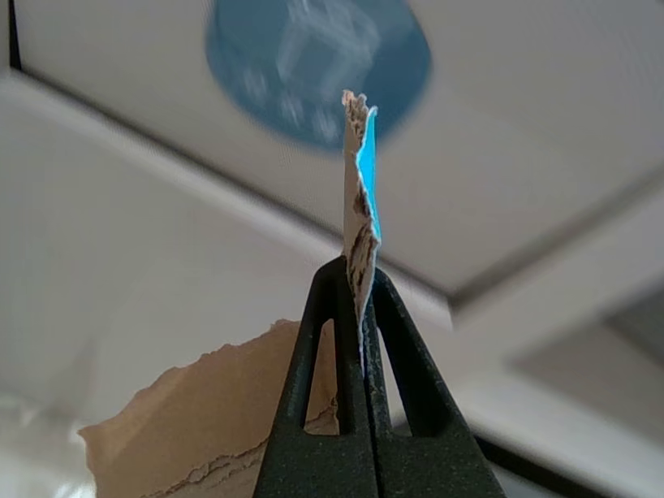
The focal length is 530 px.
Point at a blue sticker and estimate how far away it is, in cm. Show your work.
Location: (295, 49)
Endpoints: (213, 75), (429, 75)
Apparent size = 429 - 213 = 216 px
Physical size ≈ 10.2 cm
Distance = focal length * physical size / apparent size = 530 * 10.2 / 216 = 25.0 cm
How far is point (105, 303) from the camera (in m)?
0.440
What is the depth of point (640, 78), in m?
0.204
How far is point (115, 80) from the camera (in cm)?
27.5
